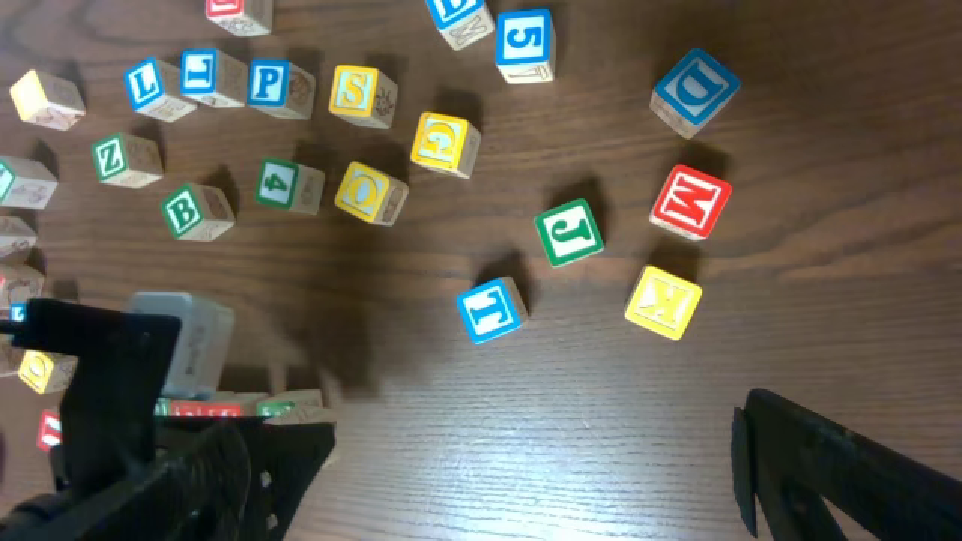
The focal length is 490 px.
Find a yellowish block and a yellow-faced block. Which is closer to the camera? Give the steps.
Yellowish block: pixel (372, 193), depth ≈ 29.5 cm
Yellow-faced block: pixel (666, 295), depth ≈ 25.0 cm
Depths: 25.0 < 29.5
Closer: yellow-faced block
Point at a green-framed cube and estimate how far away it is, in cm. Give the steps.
Position in the image: (568, 233)
Opposite edges: (559, 207), (579, 259)
Apparent size = √((579 - 559)² + (259 - 207)²) = 56 px
Actual size ≈ 3.0 cm
Depth = focal length · actual size / apparent size = 490 · 3.0 / 56 = 26.2 cm
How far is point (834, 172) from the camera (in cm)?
25.5
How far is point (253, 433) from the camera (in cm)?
21.4
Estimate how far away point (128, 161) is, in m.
0.349
